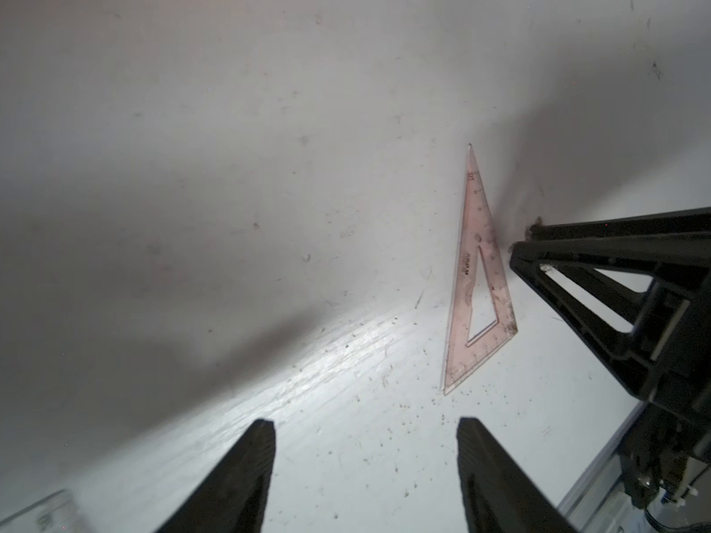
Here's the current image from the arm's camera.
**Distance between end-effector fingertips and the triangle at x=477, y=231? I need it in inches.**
5.0 inches

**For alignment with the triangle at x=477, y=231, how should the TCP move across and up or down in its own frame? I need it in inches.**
right: 2.6 inches and up: 0.9 inches

